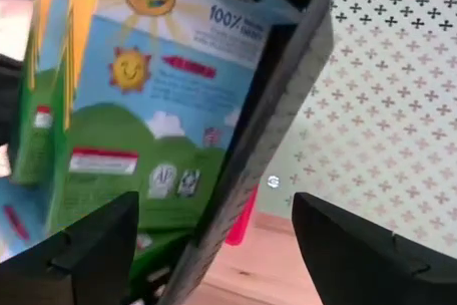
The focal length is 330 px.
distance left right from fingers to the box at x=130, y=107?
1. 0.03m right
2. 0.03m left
2.
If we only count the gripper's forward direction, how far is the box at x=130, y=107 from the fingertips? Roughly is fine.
0.01m
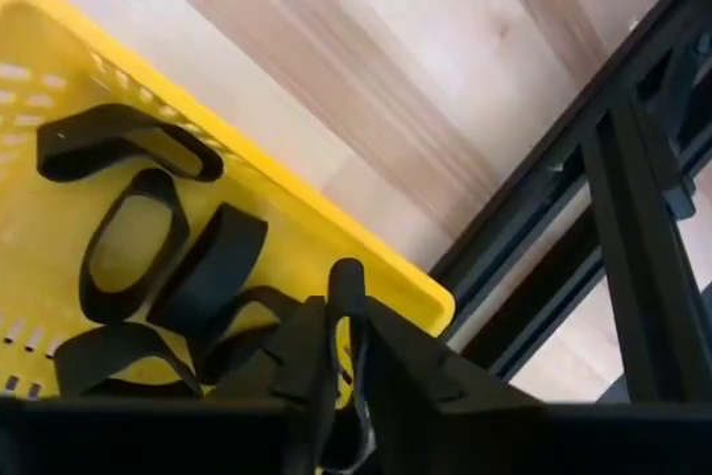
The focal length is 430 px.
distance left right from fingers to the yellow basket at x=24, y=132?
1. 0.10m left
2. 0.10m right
1.
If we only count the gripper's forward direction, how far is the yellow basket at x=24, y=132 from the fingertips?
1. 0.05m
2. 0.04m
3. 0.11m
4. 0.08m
2.
